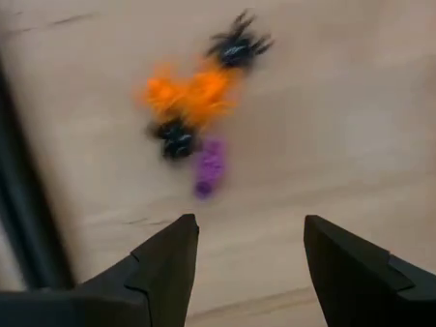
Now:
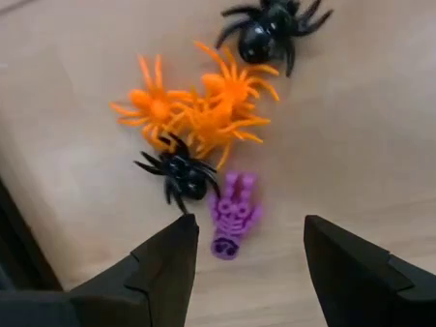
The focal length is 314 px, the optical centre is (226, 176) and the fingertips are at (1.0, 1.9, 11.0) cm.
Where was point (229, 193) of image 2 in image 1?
[209, 149]
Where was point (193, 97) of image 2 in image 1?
[189, 86]
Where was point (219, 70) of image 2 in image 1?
[207, 70]
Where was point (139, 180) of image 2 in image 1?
[142, 143]
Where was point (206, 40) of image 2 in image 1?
[198, 53]
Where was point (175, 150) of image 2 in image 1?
[173, 120]
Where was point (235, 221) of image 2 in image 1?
[212, 169]
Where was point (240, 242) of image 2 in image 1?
[213, 186]
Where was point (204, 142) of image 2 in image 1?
[193, 115]
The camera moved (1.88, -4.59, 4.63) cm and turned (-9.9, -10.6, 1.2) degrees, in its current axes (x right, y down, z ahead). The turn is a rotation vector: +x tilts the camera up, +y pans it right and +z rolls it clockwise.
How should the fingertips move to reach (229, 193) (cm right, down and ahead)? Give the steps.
Same point in image 1: (209, 149)
Lens distortion: small
Corrected for the turn = (209, 149) rotated by (9.9, 10.6, -1.2) degrees = (267, 92)
Parallax in y = 92 - 193 = -101 px
Pixels from centre = 92 - 176 = -84 px
Depth = (focal length * move down - pixels from centre * move ahead) / parallax = (314 * (-4.59) - (-84) * 4.63) / (-101) = (-1441.26 - (-388.92)) / (-101) = -1052.34 / (-101) = 10.4 cm
Right of the camera = (x - centre x) * depth / focal length = (229 - 226) * 10.4 / 314 = 0.1 cm
Down from the camera = (y - centre y) * depth / focal length = (193 - 176) * 10.4 / 314 = 0.6 cm
Offset = (right, down, depth) - fingertips = (0.1, 0.6, 10.4) - (1.0, 1.9, 11.0) = (-0.9, -1.3, -0.6) cm
Is that point where the fingertips would close? maybe
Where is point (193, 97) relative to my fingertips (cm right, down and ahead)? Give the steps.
Same point in image 1: (189, 86)
Lens distortion: small
Corrected for the turn = (189, 86) rotated by (9.9, 10.6, -1.2) degrees = (244, 24)
Parallax in y = 24 - 97 = -73 px
Pixels from centre = 24 - 176 = -152 px
Depth = (focal length * move down - pixels from centre * move ahead) / parallax = (314 * (-4.59) - (-152) * 4.63) / (-73) = (-1441.26 - (-703.76)) / (-73) = -737.5 / (-73) = 10.1 cm
Right of the camera = (x - centre x) * depth / focal length = (193 - 226) * 10.1 / 314 = -1.1 cm
Down from the camera = (y - centre y) * depth / focal length = (97 - 176) * 10.1 / 314 = -2.5 cm
Offset = (right, down, depth) - fingertips = (-1.1, -2.5, 10.1) - (1.0, 1.9, 11.0) = (-2.1, -4.4, -0.9) cm
Is that point where the fingertips would close? no
